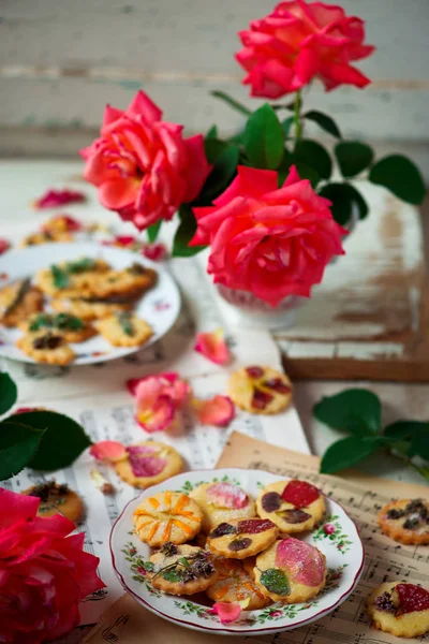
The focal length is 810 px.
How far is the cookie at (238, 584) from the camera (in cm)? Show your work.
Opposite edges: (208, 597), (269, 598)
Actual size ≈ 6.0 cm
Size in the image = √((269 - 208)² + (598 - 597)²) = 61 px
Distance from the camera = focal length × actual size / size in the image = 810 × 6.0 / 61 = 79.7 cm
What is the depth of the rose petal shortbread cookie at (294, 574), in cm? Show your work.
Opposite edges: (253, 570), (327, 570)
Actual size ≈ 7.3 cm
Size in the image = 327 - 253 = 74 px
Distance from the camera = focal length × actual size / size in the image = 810 × 7.3 / 74 = 79.9 cm
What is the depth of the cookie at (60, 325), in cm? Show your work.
Opposite edges: (30, 318), (95, 334)
Actual size ≈ 10.3 cm
Size in the image = √((95 - 30)² + (334 - 318)²) = 67 px
Distance from the camera = focal length × actual size / size in the image = 810 × 10.3 / 67 = 124.5 cm
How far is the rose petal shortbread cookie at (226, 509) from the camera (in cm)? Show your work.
Opposite edges: (203, 516), (254, 499)
Actual size ≈ 6.0 cm
Size in the image = √((254 - 203)² + (516 - 499)²) = 54 px
Distance from the camera = focal length × actual size / size in the image = 810 × 6.0 / 54 = 90.0 cm
